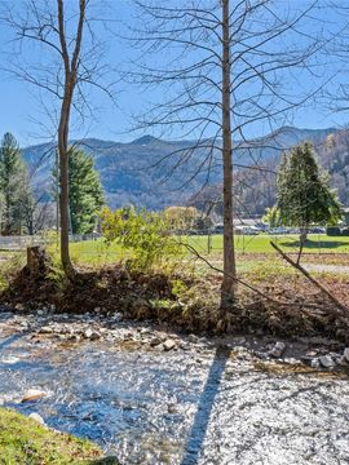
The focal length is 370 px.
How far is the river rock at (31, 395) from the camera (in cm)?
490.6
